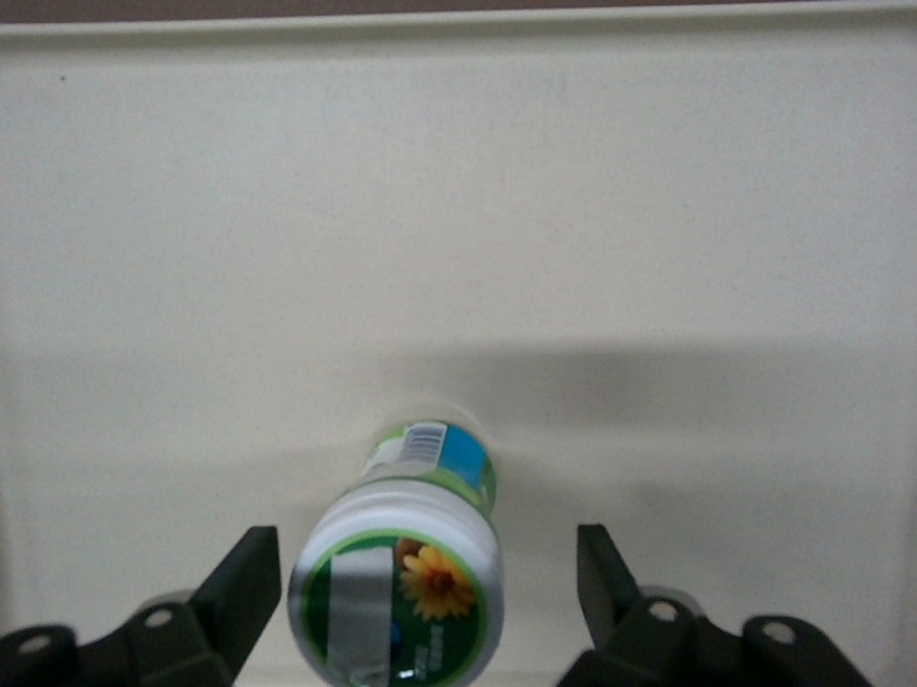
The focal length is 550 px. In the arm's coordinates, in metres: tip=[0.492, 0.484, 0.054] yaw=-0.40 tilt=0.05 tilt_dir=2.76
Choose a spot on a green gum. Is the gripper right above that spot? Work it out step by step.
Green gum: pixel (400, 584)
Where the gripper would land: (430, 533)
Offset right in the picture ~ -0.005 m
Offset up in the picture ~ -0.003 m
Picture right, in the arm's axes = (cos(yaw), sin(yaw)) = (cos(-0.40), sin(-0.40)) = (0.921, -0.389)
Picture up, in the arm's axes = (-sin(yaw), cos(yaw)) = (0.389, 0.921)
Move = offset right * picture right + offset up * picture up = -0.005 * (0.921, -0.389) + (-0.003) * (0.389, 0.921) = (-0.006, -0.001) m
New position = tip + move = (0.492, 0.484) + (-0.006, -0.001) = (0.486, 0.483) m
Length of the move = sqrt((-0.006)**2 + (-0.001)**2) = 0.006 m
Lined up (within 0.02 m)? 0.006 < 0.02, so yes
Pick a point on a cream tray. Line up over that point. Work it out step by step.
Cream tray: pixel (430, 215)
Where the gripper would land: (430, 533)
Offset right in the picture ~ -0.005 m
Offset up in the picture ~ 0.094 m
Picture right, in the arm's axes = (cos(yaw), sin(yaw)) = (cos(-0.40), sin(-0.40)) = (0.921, -0.389)
Picture up, in the arm's axes = (-sin(yaw), cos(yaw)) = (0.389, 0.921)
Move = offset right * picture right + offset up * picture up = -0.005 * (0.921, -0.389) + 0.094 * (0.389, 0.921) = (0.032, 0.089) m
New position = tip + move = (0.492, 0.484) + (0.032, 0.089) = (0.524, 0.573) m
Length of the move = sqrt(0.032**2 + 0.089**2) = 0.095 m
Already lined up (within 0.02 m)? 0.095 >= 0.02, so no
